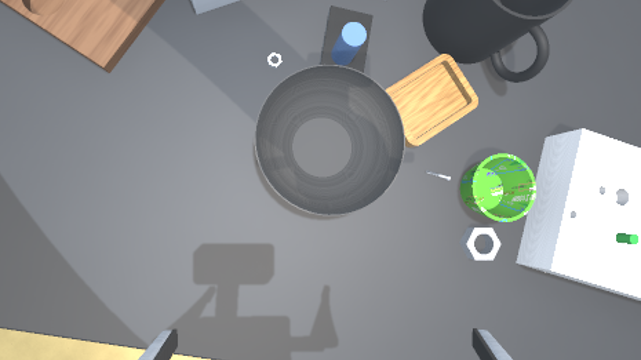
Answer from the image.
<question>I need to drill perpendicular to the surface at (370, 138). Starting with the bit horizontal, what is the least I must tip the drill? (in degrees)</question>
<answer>46</answer>
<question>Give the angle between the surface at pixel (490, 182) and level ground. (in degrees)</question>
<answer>0</answer>
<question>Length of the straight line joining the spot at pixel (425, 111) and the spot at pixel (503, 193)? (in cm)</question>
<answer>12.0</answer>
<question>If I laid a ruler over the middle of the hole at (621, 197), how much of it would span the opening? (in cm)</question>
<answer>1.6</answer>
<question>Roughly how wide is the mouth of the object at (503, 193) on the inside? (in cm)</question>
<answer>5.9</answer>
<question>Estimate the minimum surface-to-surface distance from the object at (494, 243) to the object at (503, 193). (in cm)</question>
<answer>1.1</answer>
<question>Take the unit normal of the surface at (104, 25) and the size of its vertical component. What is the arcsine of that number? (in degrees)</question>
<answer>90</answer>
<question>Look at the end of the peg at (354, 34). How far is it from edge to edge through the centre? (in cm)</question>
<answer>2.2</answer>
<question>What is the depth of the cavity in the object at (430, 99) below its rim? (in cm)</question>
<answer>1.2</answer>
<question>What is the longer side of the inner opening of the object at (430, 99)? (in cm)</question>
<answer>7.5</answer>
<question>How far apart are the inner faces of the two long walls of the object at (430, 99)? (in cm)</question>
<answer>5.1</answer>
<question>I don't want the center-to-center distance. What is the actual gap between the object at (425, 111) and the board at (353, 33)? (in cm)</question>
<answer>2.5</answer>
